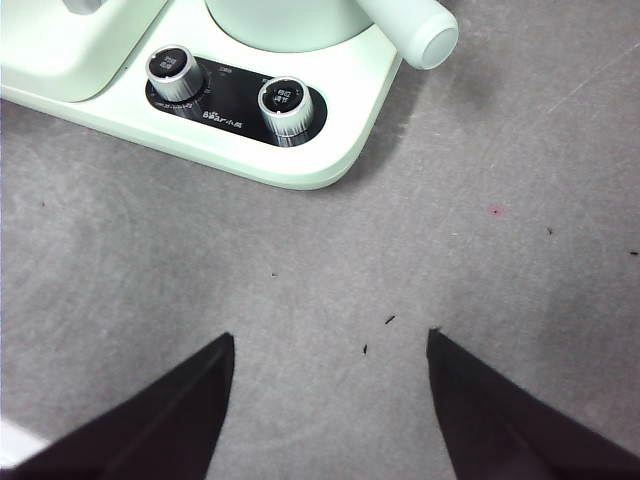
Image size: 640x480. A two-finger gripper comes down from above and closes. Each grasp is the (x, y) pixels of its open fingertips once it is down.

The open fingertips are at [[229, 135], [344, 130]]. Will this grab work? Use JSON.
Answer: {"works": false, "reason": "slips"}

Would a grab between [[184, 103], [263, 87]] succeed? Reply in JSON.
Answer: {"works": false, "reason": "misses"}

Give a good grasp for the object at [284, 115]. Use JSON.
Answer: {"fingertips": [[248, 123], [328, 101]]}

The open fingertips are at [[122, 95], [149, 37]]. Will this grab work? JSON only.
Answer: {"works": false, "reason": "misses"}

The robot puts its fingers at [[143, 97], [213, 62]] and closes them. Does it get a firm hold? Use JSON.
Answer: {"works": true}

